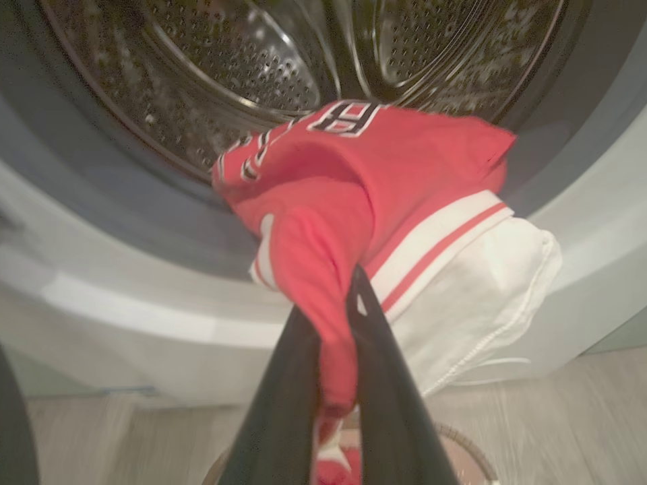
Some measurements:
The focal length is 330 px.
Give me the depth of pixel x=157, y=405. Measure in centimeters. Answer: Estimated at 50.0 cm.
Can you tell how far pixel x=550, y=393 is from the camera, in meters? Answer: 0.508 m, roughly.
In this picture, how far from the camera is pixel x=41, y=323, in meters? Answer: Pixel x=41, y=323 sits about 0.288 m away.
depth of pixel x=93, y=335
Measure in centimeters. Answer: Close to 30.7 cm.
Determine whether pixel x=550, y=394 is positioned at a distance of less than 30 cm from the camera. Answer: No.
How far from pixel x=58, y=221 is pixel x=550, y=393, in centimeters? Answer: Around 67.2 cm, point to point.
